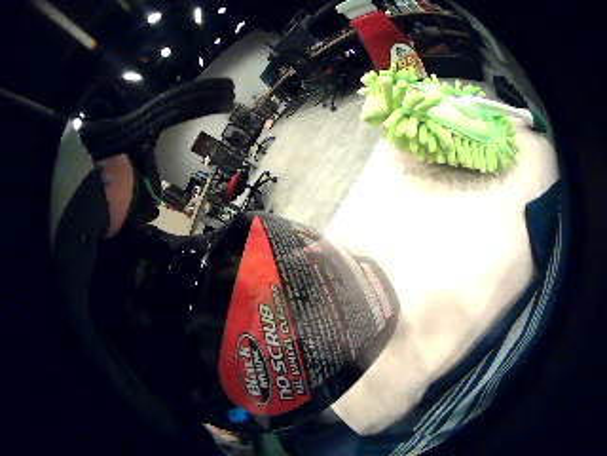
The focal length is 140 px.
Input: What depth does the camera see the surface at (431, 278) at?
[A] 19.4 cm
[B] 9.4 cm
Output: [B] 9.4 cm
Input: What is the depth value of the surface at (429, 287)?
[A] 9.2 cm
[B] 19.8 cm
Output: [A] 9.2 cm
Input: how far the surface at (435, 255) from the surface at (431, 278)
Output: 2.1 cm
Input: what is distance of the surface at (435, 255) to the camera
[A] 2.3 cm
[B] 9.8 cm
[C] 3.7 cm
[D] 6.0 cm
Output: [B] 9.8 cm
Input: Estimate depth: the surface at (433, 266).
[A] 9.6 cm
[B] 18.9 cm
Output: [A] 9.6 cm
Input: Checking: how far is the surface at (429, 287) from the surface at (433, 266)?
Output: 1.9 cm
